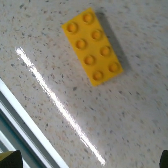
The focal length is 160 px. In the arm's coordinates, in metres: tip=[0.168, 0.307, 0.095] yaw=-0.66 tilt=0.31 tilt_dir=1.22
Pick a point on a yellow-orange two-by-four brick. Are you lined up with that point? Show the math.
Yellow-orange two-by-four brick: pixel (92, 47)
Going straight down, the gripper lands at: (98, 118)
Offset right in the picture ~ -0.004 m
Offset up in the picture ~ 0.073 m
Picture right, in the arm's axes = (cos(yaw), sin(yaw)) = (cos(-0.66), sin(-0.66)) = (0.790, -0.613)
Picture up, in the arm's axes = (-sin(yaw), cos(yaw)) = (0.613, 0.790)
Move = offset right * picture right + offset up * picture up = -0.004 * (0.790, -0.613) + 0.073 * (0.613, 0.790) = (0.042, 0.060) m
New position = tip + move = (0.168, 0.307) + (0.042, 0.060) = (0.210, 0.367) m
Length of the move = sqrt(0.042**2 + 0.060**2) = 0.073 m
Lined up (within 0.02 m)? 0.073 >= 0.02, so no
